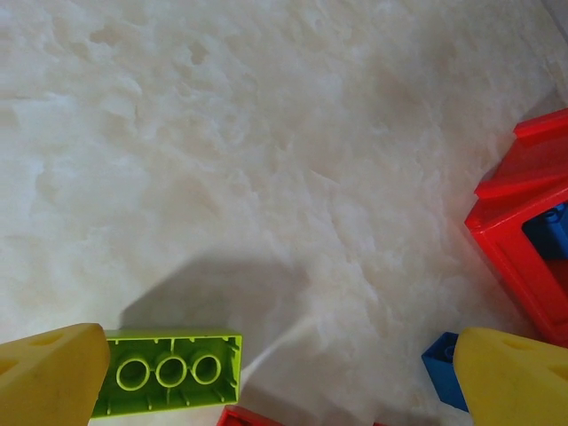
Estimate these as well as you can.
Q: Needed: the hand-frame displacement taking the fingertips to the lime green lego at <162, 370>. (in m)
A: 0.053 meters left, 0.060 meters down and 0.041 meters forward, relative to the hand.
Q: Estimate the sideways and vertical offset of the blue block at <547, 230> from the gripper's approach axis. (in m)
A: The alignment correction needed for the blue block at <547, 230> in the gripper's frame is 0.228 meters right and 0.069 meters down.
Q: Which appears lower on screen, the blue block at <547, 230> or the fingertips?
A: In the image, the fingertips appear lower than the blue block at <547, 230>.
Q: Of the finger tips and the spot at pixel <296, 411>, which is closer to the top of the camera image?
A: The finger tips are nearer the top of the camera image than the spot at pixel <296, 411>.
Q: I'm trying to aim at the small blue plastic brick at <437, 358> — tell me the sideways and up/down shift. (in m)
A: Adjust 0.109 meters right and 0.123 meters down.
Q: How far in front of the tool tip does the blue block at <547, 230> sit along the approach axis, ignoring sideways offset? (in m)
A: 0.193 meters along the approach axis.
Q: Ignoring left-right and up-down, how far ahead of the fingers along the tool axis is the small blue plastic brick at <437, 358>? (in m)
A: Estimated 0.104 meters.
